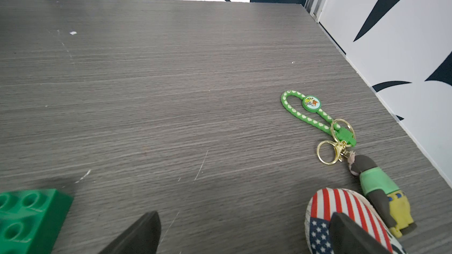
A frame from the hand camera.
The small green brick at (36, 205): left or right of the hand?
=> left
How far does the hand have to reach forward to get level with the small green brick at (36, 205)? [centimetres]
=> 1.6 centimetres
